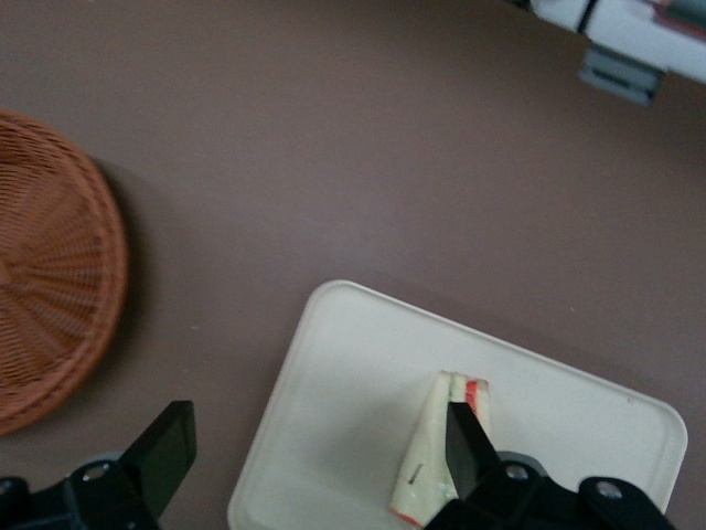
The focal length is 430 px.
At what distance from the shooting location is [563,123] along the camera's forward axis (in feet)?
1.384

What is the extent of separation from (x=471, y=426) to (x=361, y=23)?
429mm

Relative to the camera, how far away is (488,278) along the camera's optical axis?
0.412 meters

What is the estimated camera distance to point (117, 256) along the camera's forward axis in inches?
14.49

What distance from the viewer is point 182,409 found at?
0.139 m

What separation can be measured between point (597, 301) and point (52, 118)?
0.568m

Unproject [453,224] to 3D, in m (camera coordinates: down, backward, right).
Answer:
(-0.045, -0.417, 0.095)

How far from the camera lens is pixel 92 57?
43.4 cm

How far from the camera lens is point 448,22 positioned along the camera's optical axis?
43.3 centimetres

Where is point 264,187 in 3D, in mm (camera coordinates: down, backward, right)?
(-83, -422, -91)

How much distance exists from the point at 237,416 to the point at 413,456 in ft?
0.555

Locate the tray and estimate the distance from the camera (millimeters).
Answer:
(353, 366), 405 millimeters

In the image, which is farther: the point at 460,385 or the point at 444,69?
the point at 444,69

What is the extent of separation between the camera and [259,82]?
431 millimetres

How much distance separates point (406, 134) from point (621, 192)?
218 mm

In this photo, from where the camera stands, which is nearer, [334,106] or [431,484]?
[431,484]

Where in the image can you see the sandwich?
(432, 453)

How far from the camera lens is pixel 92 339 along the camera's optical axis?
1.183 feet

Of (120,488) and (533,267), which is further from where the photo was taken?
(533,267)
